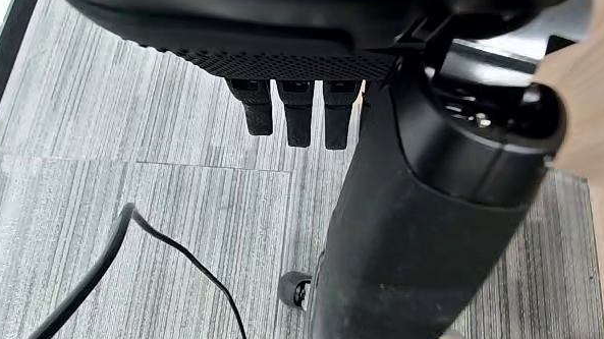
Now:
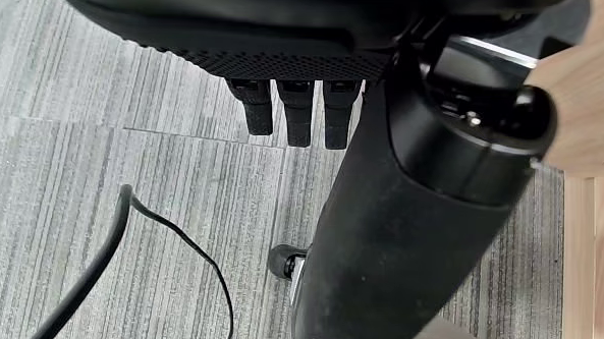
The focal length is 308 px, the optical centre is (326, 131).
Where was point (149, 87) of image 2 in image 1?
[160, 121]
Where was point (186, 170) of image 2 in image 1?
[196, 199]
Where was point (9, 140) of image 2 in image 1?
[31, 180]
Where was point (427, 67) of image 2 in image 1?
on the gripper
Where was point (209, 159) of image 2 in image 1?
[217, 187]
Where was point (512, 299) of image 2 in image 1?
[547, 322]
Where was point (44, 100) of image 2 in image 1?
[64, 139]
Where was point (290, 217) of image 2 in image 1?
[300, 242]
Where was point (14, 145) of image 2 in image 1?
[36, 183]
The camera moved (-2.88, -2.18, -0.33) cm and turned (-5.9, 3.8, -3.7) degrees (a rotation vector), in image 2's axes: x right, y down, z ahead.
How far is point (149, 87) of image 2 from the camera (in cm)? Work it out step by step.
Match in image 1: (160, 121)
Lens distortion: small
Corrected for the turn = (160, 121) rotated by (5.9, -3.8, 3.7) degrees = (133, 76)
Parallax in x = 133 - 149 = -16 px
Pixels from centre = 133 - 326 = -193 px
Depth = (focal length · move right - pixels from centre · move ahead) / parallax = (308 · (-2.88) - (-193) · (-0.33)) / (-16) = (-887.04 - 63.69) / (-16) = -950.73 / (-16) = 59.4 cm
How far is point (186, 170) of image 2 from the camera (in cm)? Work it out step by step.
Match in image 1: (196, 199)
Lens distortion: small
Corrected for the turn = (196, 199) rotated by (5.9, -3.8, 3.7) degrees = (170, 159)
Parallax in x = 170 - 186 = -16 px
Pixels from centre = 170 - 326 = -156 px
Depth = (focal length · move right - pixels from centre · move ahead) / parallax = (308 · (-2.88) - (-156) · (-0.33)) / (-16) = (-887.04 - 51.48) / (-16) = -938.52 / (-16) = 58.7 cm
